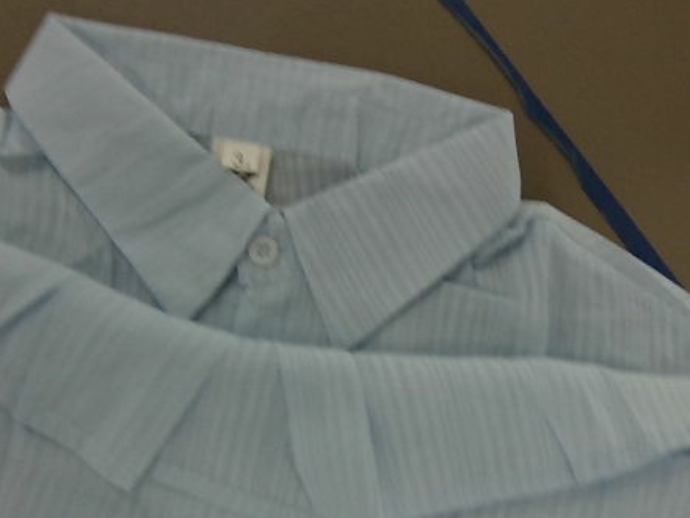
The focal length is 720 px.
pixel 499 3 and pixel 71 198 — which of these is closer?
pixel 71 198

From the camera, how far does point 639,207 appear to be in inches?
12.53

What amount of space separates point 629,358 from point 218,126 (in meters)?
0.202

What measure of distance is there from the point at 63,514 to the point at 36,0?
0.212 m

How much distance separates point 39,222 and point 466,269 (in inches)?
6.94

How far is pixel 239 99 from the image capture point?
0.313 m

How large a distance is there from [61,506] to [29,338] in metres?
0.066

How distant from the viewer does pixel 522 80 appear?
0.323 meters

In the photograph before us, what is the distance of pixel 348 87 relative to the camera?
1.031ft

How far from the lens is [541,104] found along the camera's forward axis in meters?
0.322

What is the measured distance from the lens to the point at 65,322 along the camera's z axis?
29.3cm

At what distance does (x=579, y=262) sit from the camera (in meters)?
0.308

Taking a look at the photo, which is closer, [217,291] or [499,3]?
[217,291]

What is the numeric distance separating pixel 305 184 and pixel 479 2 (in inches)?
4.61

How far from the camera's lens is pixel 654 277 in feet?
1.011

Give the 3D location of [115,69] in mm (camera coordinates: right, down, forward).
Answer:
(-98, -81, 311)

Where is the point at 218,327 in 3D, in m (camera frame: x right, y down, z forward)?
(-0.052, 0.028, 0.303)

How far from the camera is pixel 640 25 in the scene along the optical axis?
0.329 m

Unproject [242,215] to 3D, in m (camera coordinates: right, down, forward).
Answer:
(-0.043, -0.018, 0.307)

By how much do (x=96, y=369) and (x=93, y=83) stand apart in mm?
119
